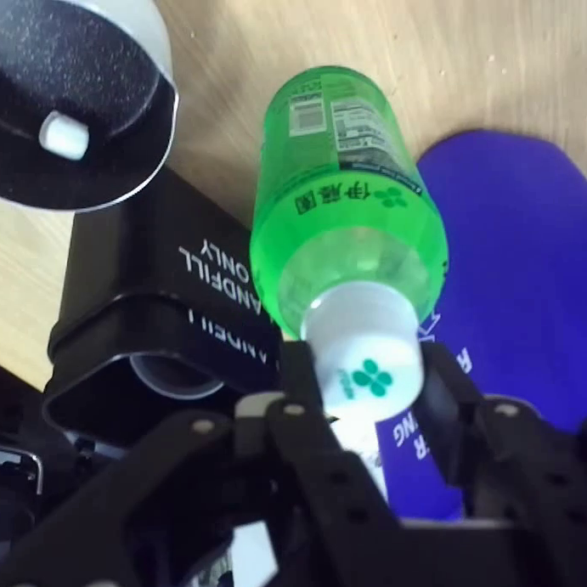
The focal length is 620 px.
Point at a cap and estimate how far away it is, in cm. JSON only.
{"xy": [359, 324], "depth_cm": 15.9}
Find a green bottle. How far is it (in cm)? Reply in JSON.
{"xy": [347, 228], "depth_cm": 18.2}
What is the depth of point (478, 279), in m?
0.427
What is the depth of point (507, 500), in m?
0.105
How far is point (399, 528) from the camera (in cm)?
8.6
